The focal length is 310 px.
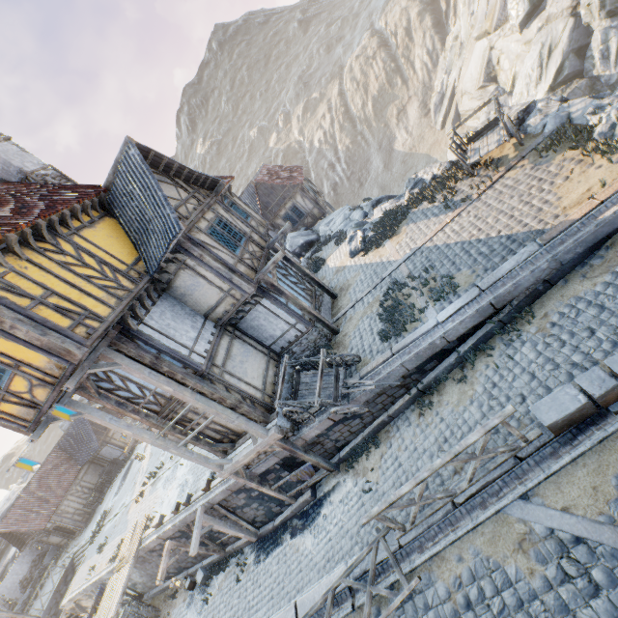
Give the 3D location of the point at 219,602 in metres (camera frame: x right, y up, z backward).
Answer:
(-4.07, -13.35, -14.08)

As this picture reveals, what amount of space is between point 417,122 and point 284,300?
40.0m

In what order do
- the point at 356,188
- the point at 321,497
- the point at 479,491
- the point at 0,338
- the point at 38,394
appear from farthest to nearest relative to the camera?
the point at 356,188, the point at 321,497, the point at 38,394, the point at 0,338, the point at 479,491

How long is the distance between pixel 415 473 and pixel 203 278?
9088mm

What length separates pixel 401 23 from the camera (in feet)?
150

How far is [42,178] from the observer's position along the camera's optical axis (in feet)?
38.1

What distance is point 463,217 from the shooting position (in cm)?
1084

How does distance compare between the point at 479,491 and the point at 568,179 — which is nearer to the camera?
the point at 479,491

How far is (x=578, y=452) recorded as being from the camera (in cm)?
489

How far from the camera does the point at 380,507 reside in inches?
224

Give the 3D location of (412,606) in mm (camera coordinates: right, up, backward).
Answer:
(1841, -5284, -5480)

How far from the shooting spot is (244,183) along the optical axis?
71062 millimetres

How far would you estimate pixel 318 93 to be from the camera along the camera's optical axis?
62.3m

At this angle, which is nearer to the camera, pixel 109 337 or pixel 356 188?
pixel 109 337

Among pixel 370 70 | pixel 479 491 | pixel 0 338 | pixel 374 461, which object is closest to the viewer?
pixel 479 491

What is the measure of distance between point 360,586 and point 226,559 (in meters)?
12.2

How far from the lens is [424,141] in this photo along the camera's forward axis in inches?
1522

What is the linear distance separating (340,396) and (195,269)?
644 cm

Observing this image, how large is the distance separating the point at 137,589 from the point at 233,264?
2147cm

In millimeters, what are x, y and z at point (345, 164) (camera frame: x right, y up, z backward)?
(5691, 22688, -48562)

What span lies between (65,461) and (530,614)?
39.7 meters

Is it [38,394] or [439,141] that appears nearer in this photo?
[38,394]

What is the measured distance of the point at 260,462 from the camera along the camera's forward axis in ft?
38.6
